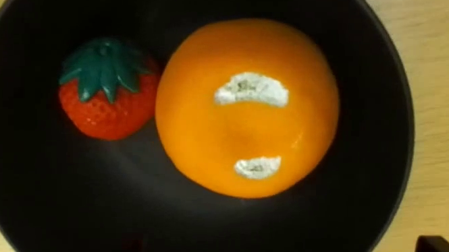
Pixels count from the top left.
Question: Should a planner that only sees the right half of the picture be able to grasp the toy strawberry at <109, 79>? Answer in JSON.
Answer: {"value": "no"}

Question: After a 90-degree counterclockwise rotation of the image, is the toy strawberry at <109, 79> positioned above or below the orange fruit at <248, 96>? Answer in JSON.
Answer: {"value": "below"}

